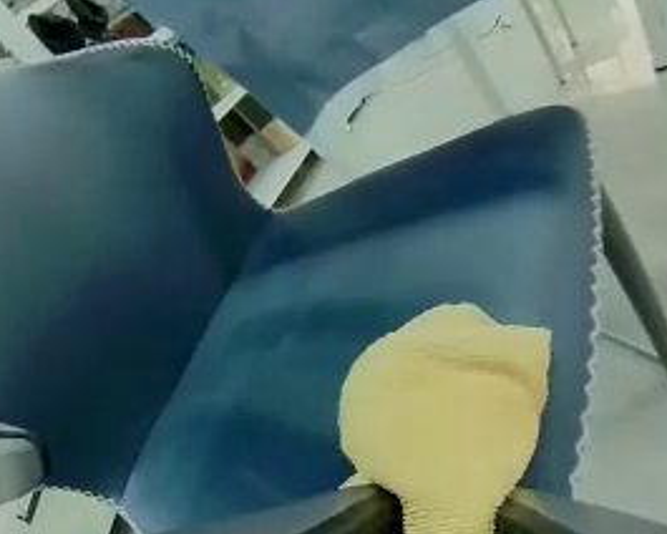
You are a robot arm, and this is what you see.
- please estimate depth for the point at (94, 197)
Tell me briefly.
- The camera is separated from the point at (94, 197) by 376 millimeters.
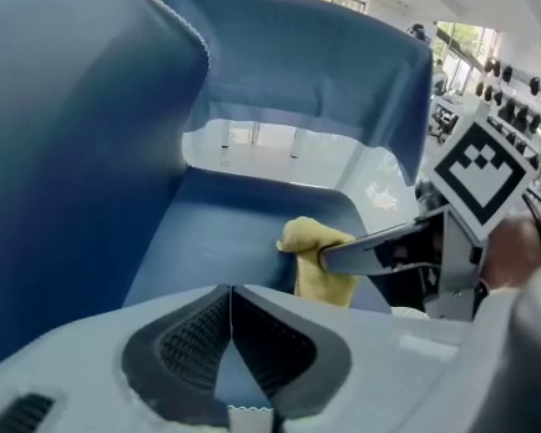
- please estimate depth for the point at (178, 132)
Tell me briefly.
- The camera is separated from the point at (178, 132) by 282 millimeters.
